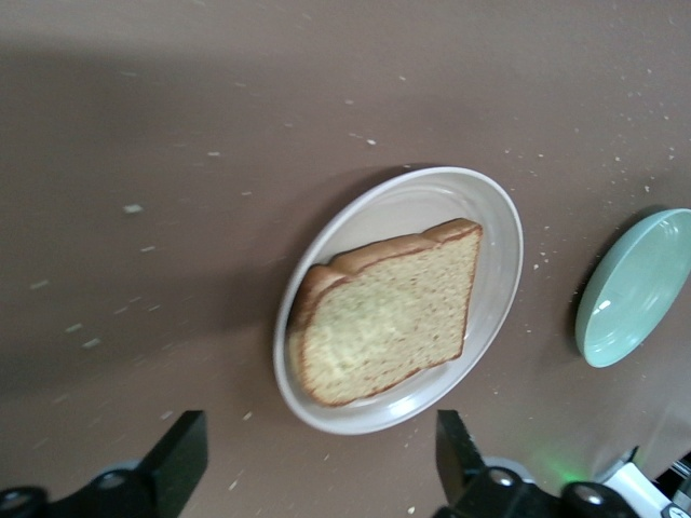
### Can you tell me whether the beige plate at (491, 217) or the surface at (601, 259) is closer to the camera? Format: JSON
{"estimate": "beige plate at (491, 217)"}

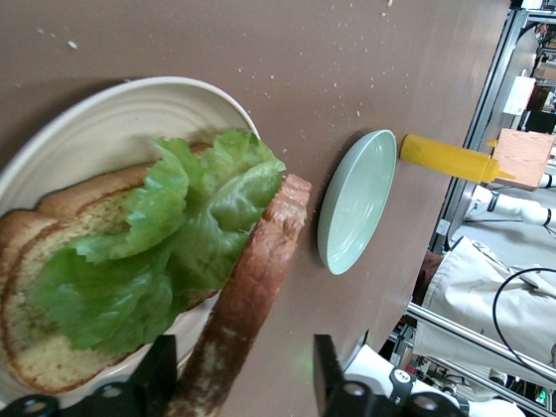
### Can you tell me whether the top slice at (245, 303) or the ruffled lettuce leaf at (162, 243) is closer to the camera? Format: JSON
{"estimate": "top slice"}

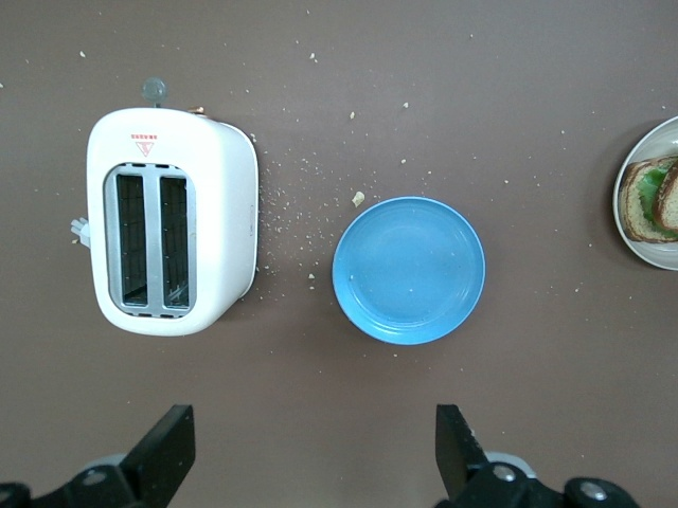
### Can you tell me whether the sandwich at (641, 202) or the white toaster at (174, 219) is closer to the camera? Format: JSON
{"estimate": "white toaster"}

